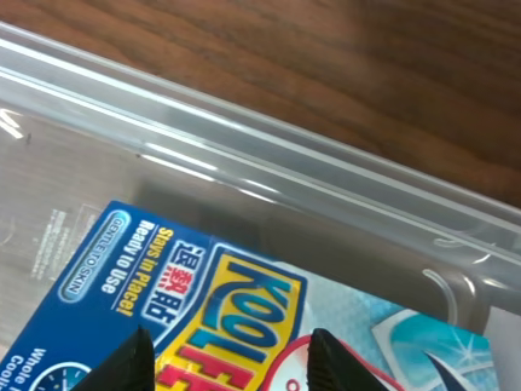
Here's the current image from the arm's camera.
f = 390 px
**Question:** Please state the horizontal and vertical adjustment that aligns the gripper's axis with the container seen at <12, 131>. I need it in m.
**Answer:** 0.106 m to the left, then 0.030 m up

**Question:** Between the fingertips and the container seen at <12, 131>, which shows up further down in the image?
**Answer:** The fingertips

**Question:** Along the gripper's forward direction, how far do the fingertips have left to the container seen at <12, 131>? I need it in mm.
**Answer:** About 116 mm

